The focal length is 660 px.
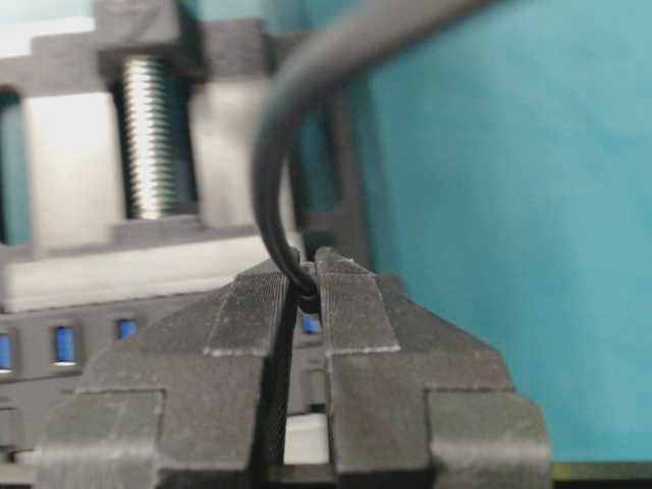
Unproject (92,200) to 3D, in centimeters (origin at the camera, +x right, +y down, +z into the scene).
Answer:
(-8.8, -1.9, 25.3)

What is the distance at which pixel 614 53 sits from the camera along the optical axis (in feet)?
1.037

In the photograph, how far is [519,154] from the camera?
30.5 centimetres

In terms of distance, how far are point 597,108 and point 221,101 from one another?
0.177 m

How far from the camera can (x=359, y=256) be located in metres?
0.278

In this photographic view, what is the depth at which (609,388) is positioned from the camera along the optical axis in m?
0.294

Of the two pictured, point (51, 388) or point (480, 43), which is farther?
point (480, 43)

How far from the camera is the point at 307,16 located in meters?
0.307

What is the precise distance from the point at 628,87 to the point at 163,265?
233 mm

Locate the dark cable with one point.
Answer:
(273, 143)

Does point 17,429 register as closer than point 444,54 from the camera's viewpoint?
Yes

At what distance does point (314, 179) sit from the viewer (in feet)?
0.963

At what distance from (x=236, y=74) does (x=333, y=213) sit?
0.070 m

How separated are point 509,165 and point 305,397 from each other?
0.490 feet

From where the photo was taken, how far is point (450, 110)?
1.002ft

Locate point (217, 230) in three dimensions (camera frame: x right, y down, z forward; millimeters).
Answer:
(-38, -7, 240)

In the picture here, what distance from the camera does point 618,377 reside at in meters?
0.295
